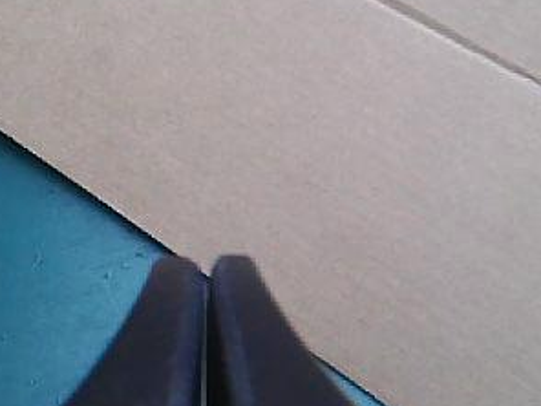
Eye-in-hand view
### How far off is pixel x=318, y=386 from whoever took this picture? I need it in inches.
Around 3.6 in.

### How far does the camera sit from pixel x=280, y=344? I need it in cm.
Pixel x=280, y=344 sits about 9.7 cm away.

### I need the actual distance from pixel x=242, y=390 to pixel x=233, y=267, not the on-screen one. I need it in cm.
Looks like 2.9 cm.

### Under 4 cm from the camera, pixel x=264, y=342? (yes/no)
No.

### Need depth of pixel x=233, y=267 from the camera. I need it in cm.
About 11.6 cm from the camera.

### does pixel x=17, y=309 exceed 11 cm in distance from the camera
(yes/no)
Yes.

